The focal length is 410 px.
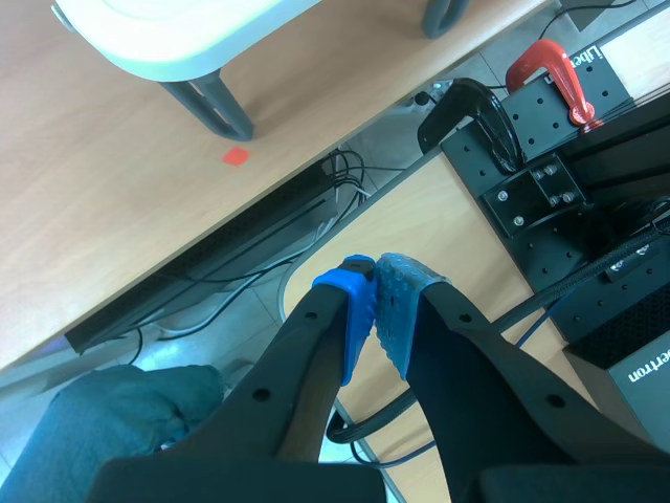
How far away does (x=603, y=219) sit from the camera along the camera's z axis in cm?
40.8

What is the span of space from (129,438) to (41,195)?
1.466ft

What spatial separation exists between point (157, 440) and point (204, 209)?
0.511 metres

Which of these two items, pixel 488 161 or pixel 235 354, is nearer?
pixel 488 161

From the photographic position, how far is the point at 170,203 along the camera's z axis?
0.453 metres

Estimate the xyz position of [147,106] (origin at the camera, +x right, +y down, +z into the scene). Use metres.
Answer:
(-0.211, -0.169, 0.451)

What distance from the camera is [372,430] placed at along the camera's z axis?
421 millimetres

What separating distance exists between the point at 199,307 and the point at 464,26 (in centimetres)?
99.1

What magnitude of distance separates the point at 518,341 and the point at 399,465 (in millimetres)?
187

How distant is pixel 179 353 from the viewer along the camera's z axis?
46.74 inches

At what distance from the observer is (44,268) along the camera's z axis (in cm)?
45.6

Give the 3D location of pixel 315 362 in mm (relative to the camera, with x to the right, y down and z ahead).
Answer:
(-4, 20, 81)

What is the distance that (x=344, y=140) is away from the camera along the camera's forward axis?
1.511 ft

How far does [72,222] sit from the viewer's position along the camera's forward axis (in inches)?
17.90

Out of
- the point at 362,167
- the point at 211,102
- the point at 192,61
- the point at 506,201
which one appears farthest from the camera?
the point at 362,167

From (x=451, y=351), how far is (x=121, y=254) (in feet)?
1.483

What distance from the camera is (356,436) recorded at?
42.3 cm

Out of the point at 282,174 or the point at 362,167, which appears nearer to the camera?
the point at 282,174

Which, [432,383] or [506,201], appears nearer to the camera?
[432,383]

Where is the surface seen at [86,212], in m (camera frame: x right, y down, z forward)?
(-0.281, -0.053, 0.454)

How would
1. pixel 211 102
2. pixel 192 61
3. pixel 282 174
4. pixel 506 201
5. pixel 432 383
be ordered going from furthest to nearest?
pixel 282 174
pixel 506 201
pixel 211 102
pixel 192 61
pixel 432 383

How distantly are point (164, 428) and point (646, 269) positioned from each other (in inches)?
30.91

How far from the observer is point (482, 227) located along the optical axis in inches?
17.21
